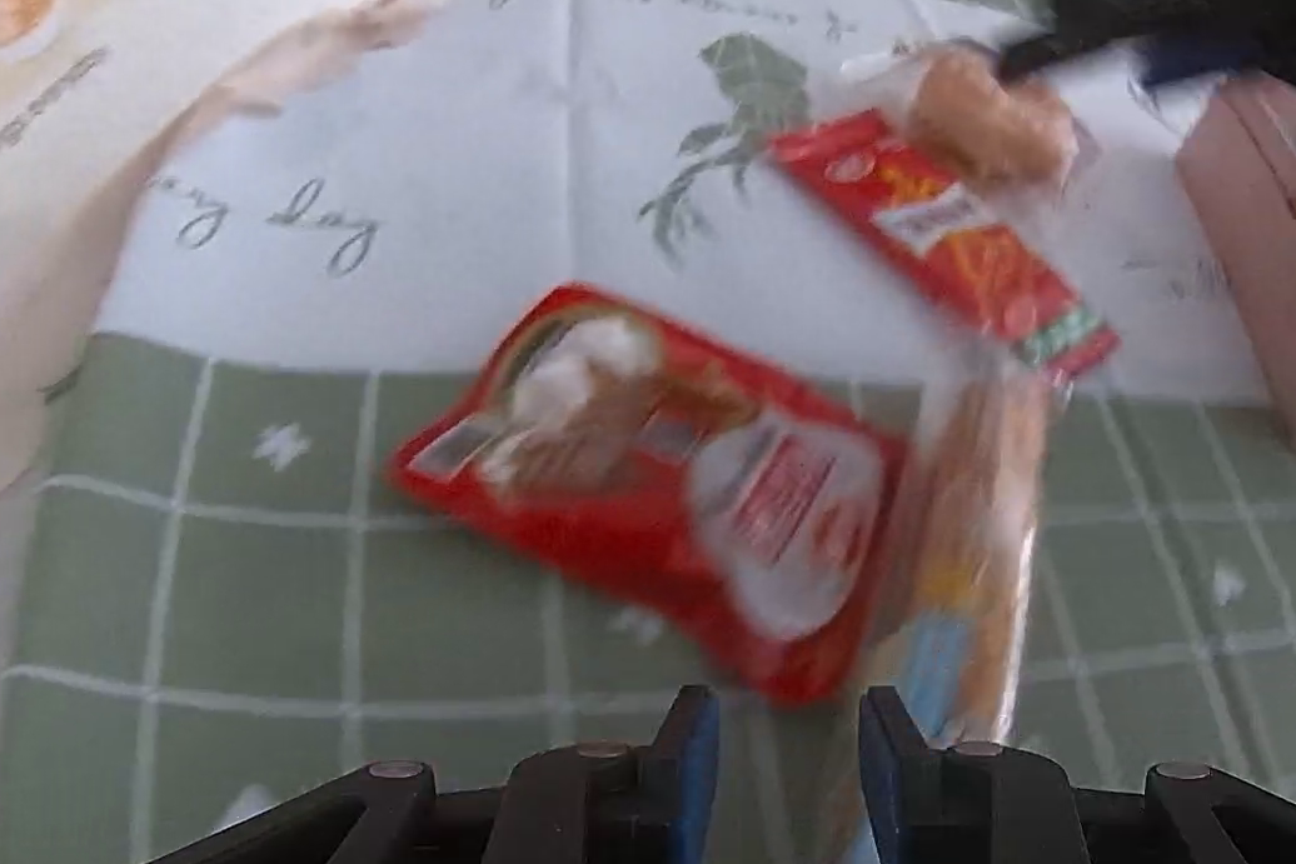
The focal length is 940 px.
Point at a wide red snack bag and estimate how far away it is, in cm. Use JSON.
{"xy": [664, 467], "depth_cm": 22.3}
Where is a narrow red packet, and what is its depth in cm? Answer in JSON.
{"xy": [928, 224], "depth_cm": 32.6}
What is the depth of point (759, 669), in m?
0.212
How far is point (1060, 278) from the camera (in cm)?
33.4
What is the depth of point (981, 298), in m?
0.311
